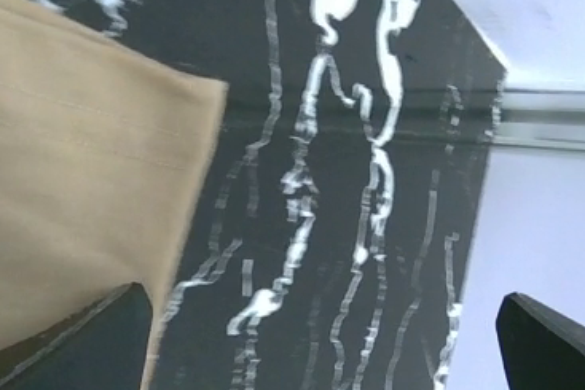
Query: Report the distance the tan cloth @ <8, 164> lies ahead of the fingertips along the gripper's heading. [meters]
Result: 0.008 m
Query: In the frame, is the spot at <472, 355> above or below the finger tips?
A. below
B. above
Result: A
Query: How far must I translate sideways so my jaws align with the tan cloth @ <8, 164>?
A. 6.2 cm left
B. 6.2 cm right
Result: A
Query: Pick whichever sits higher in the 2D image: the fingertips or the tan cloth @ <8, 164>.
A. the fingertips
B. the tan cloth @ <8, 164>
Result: B
